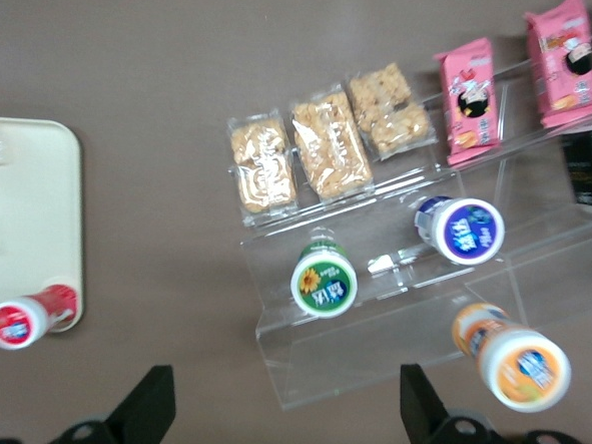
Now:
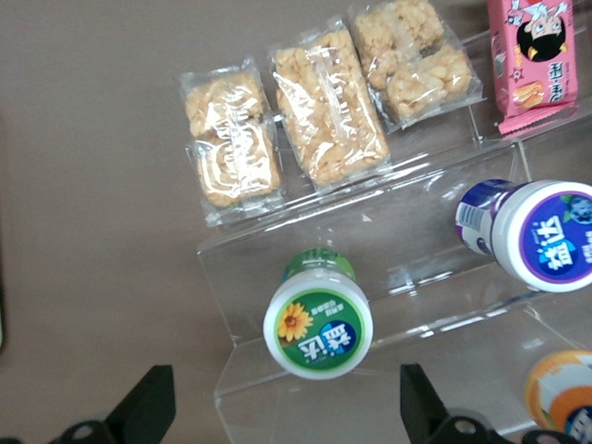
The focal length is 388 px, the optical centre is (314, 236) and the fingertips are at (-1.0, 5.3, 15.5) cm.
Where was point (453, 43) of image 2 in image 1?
[416, 102]
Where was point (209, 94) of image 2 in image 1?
[248, 134]
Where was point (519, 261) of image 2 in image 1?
[444, 245]
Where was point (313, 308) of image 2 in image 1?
[321, 272]
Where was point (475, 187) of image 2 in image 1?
[428, 201]
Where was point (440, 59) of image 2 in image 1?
[407, 113]
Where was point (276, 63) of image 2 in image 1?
[295, 113]
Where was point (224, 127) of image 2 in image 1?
[259, 157]
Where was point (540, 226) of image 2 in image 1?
[454, 224]
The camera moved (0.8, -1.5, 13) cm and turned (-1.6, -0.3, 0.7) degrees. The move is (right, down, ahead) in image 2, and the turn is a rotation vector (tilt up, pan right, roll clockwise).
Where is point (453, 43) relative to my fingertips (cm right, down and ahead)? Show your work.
Same point in image 1: (416, 102)
Lens distortion: small
Without the rotation = (416, 102) rotated by (1.6, 0.3, -0.7) degrees = (417, 88)
Shift in y = 88 − 43 = 45 px
Pixels from centre = 88 − 236 = -148 px
Depth = (focal length × move down − pixels from centre × move ahead) ÷ shift = (388 × (-1.5) − (-148) × 13) ÷ 45 = (-582 − (-1924)) ÷ 45 = 1342 ÷ 45 = 29.8 cm
Right of the camera ≈ 10.8 cm
Down from the camera ≈ -15.0 cm
Offset = (right, down, depth) − fingertips = (10.8, -15.0, 29.8) − (-1.0, 5.3, 15.5) = (11.8, -20.3, 14.3) cm
Is that point where the fingertips would close? no
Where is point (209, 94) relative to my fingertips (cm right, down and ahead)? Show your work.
Same point in image 1: (248, 134)
Lens distortion: small
Without the rotation = (248, 134) rotated by (1.6, 0.3, -0.7) degrees = (248, 123)
Shift in x = 248 − 209 = 39 px
Pixels from centre = 248 − 314 = -66 px
Depth = (focal length × move right − pixels from centre × move ahead) ÷ shift = (388 × 0.8 − (-66) × 13) ÷ 39 = (310.4 − (-858)) ÷ 39 = 1168.4 ÷ 39 = 30.0 cm
Right of the camera = (x − centre x) × depth ÷ focal length = (209 − 314) × 30.0 ÷ 388 = -8.1 cm
Down from the camera = (y − centre y) × depth ÷ focal length = (94 − 236) × 30.0 ÷ 388 = -11.0 cm
Offset = (right, down, depth) − fingertips = (-8.1, -11.0, 30.0) − (-1.0, 5.3, 15.5) = (-7.1, -16.3, 14.5) cm
Is that point where the fingertips would close? no
